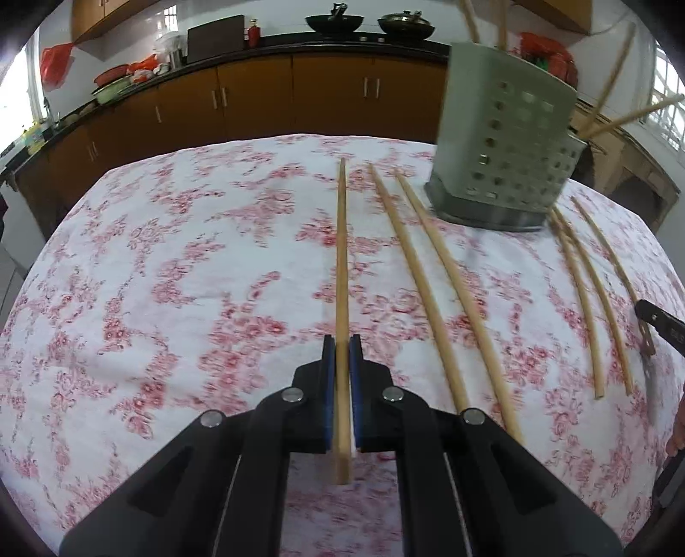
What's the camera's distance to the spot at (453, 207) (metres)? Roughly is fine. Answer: 0.20 m
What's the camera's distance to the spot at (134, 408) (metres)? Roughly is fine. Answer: 0.10 m
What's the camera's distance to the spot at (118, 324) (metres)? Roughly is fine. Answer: 0.13 m
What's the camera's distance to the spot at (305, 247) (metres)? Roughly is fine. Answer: 0.18 m
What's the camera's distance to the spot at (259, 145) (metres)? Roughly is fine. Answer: 0.29 m
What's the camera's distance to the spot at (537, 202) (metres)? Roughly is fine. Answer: 0.18 m
